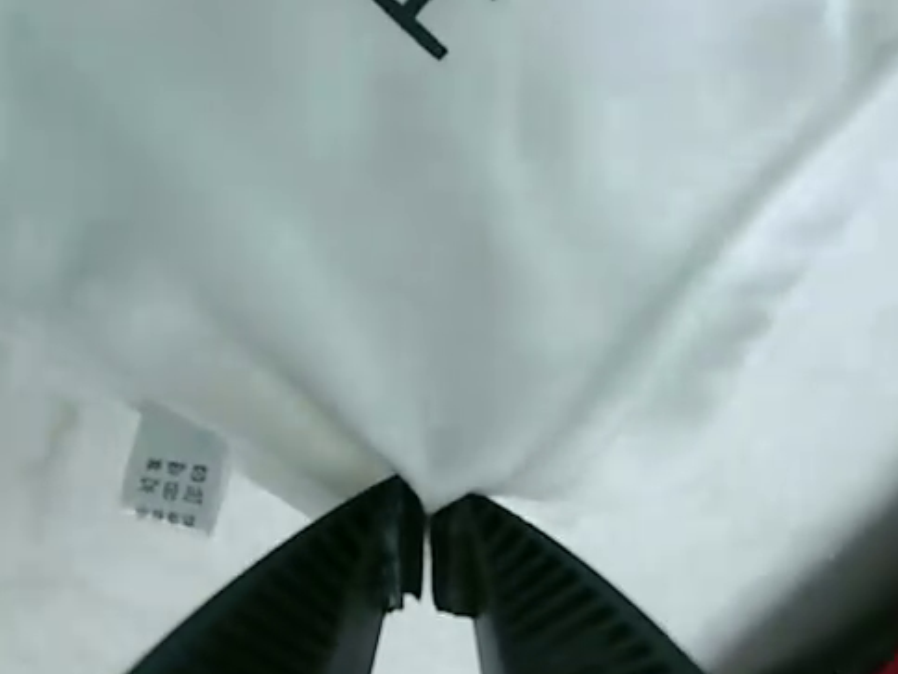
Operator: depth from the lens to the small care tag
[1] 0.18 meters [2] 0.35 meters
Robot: 1
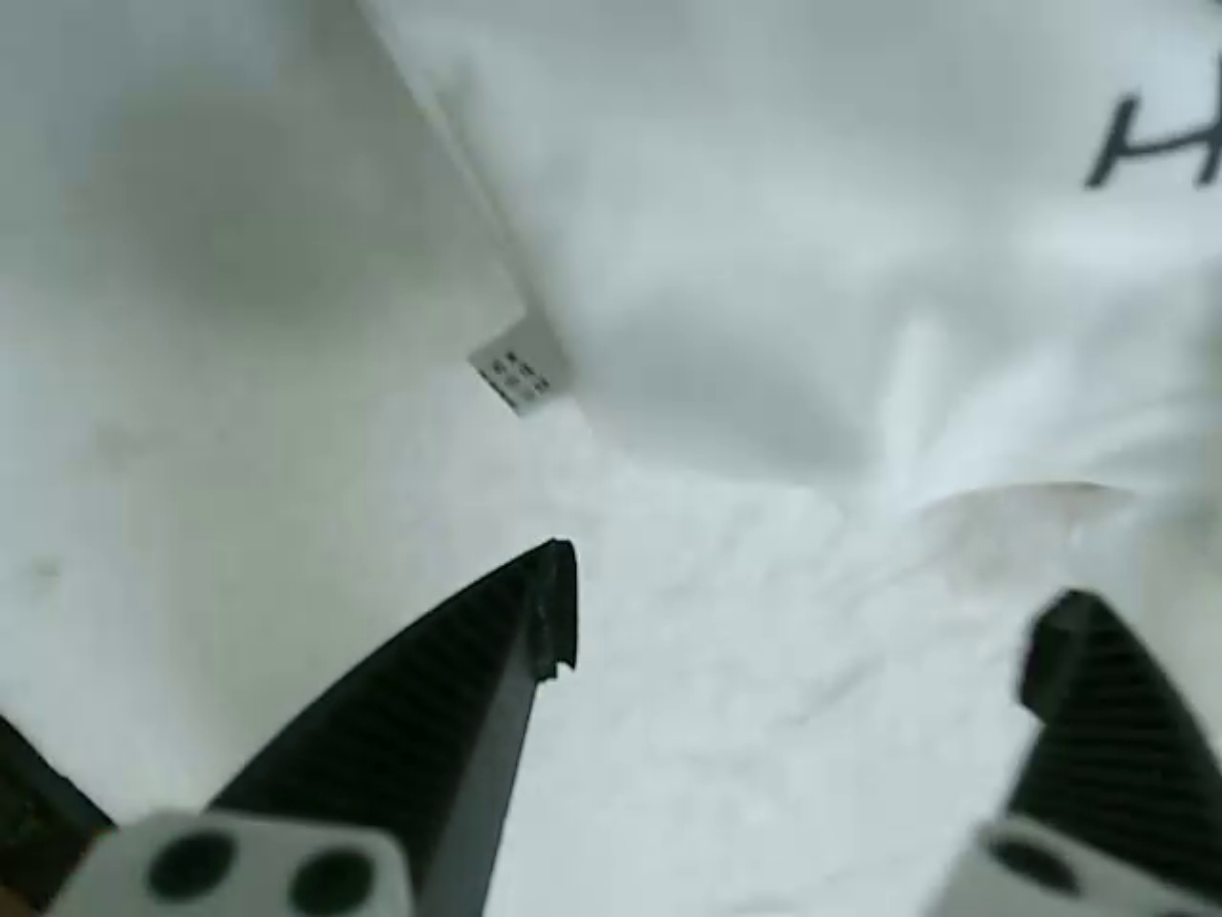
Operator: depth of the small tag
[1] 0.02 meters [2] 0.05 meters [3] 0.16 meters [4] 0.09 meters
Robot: 3
